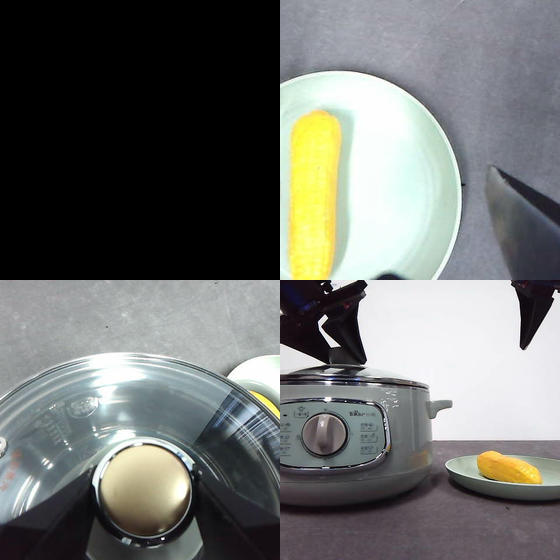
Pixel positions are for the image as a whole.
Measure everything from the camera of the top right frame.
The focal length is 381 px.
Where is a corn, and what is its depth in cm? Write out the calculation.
Location: (314, 199)
Endpoints: (289, 201), (336, 204)
Size in the image = √((336 − 289)² + (204 − 201)²) = 47 px
Physical size ≈ 3.5 cm
Depth = focal length × physical size / size in the image = 381 × 3.5 / 47 = 28.4 cm
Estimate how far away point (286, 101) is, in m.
0.329
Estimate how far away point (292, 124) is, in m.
0.334
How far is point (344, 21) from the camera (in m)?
0.372
